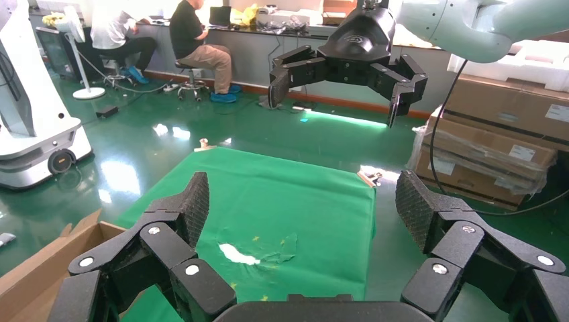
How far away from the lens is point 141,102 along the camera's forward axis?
131.48 inches

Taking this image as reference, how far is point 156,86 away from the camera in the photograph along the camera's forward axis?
3810 mm

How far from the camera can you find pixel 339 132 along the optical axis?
2.839 m

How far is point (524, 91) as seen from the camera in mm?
1512

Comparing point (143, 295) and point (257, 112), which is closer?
point (143, 295)

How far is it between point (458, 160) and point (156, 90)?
11.176 ft

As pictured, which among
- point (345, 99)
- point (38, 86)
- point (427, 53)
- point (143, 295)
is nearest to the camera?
point (143, 295)

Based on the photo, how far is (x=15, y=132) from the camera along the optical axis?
197.2 centimetres

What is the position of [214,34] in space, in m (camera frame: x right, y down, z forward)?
(-0.855, -1.565, 3.497)

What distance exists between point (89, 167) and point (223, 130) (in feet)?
3.749

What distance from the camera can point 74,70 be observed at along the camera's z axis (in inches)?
150.46

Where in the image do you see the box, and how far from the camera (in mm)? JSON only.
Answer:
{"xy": [41, 261], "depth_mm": 535}

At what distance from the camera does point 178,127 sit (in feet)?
9.394

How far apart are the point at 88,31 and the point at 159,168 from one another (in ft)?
8.506

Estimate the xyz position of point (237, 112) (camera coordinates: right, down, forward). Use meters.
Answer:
(-0.517, -0.568, 3.177)

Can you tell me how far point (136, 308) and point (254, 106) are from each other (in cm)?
295.0

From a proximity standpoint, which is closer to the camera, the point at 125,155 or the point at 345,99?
the point at 125,155

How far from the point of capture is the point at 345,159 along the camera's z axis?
242.4 centimetres
